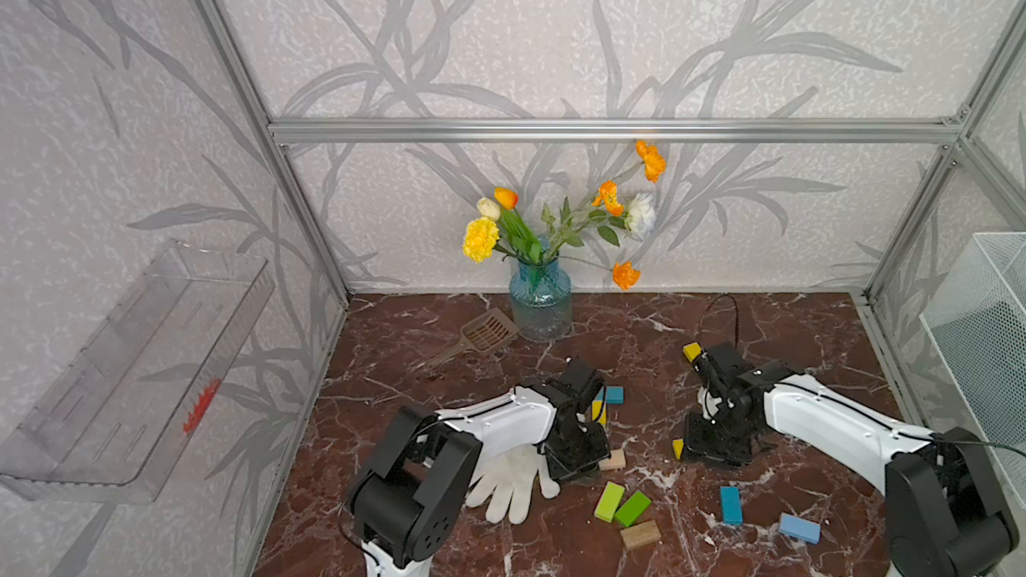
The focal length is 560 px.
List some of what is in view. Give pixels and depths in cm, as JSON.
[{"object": "dark wood block", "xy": [645, 533], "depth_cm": 88.2}, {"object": "lime green block", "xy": [612, 494], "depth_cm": 92.5}, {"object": "dark green block", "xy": [631, 511], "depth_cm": 90.7}, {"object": "blue glass vase", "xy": [543, 315], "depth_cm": 106.5}]
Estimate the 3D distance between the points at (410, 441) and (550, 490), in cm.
44.0
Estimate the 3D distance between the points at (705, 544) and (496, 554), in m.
0.33
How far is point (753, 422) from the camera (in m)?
0.69
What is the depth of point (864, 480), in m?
0.55
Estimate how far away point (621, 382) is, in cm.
109.4
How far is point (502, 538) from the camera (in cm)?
89.0
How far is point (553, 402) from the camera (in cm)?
70.3
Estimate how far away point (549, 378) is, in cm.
108.8
